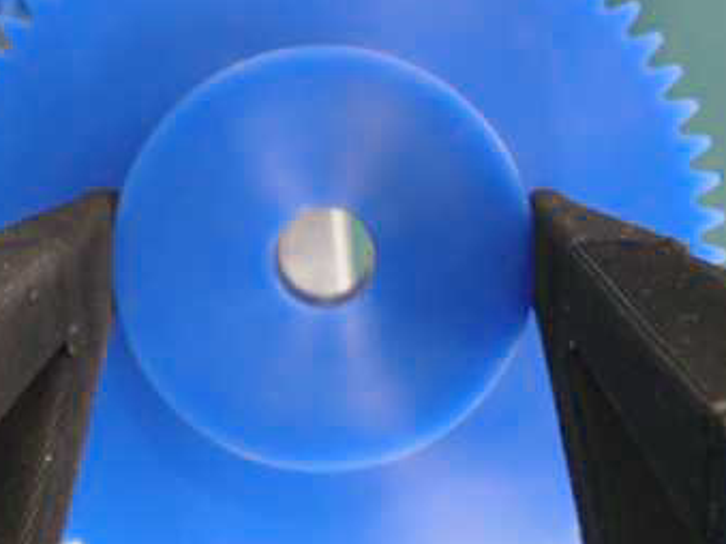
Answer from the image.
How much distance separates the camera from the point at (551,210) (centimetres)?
14.4 centimetres
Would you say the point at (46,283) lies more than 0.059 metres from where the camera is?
yes
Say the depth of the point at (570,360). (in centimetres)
13.4 centimetres
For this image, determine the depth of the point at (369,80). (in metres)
0.148 metres
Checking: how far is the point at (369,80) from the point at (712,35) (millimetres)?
100 millimetres
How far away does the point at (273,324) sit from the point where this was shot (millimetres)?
154 millimetres
